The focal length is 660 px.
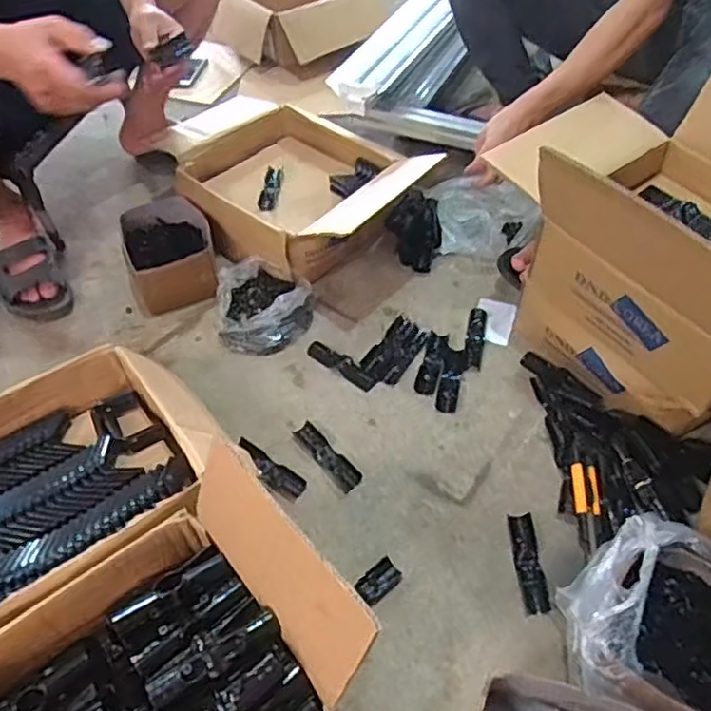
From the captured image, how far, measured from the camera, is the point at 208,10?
1238 millimetres

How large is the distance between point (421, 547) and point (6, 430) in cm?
59.4

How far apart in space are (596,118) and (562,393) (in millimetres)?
407

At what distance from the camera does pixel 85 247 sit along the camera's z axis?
1282mm

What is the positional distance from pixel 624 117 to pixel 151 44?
0.716 meters

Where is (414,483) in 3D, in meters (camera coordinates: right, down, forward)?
(0.083, 0.180, 0.921)

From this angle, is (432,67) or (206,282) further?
(432,67)

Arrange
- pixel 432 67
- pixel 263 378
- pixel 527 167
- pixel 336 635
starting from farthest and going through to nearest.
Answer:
pixel 432 67 > pixel 263 378 > pixel 527 167 > pixel 336 635

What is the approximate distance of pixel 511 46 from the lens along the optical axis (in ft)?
4.249

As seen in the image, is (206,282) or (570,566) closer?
(570,566)

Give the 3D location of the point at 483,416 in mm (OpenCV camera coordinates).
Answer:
(194, 93, 994)

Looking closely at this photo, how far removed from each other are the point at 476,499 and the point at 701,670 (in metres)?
0.316

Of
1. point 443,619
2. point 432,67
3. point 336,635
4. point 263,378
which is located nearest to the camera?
point 336,635

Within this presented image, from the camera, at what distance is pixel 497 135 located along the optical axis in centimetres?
108.5

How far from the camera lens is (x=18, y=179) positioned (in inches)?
45.49

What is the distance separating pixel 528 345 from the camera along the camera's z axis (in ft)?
3.494

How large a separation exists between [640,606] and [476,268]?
2.127ft

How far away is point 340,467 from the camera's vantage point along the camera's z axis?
939 mm

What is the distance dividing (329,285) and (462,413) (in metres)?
0.356

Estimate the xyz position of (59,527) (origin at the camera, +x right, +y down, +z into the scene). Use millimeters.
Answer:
(-377, 218, 835)

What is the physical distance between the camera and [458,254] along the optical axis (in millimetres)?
1199

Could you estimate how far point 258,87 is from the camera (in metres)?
1.692

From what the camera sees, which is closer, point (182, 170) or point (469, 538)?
point (469, 538)
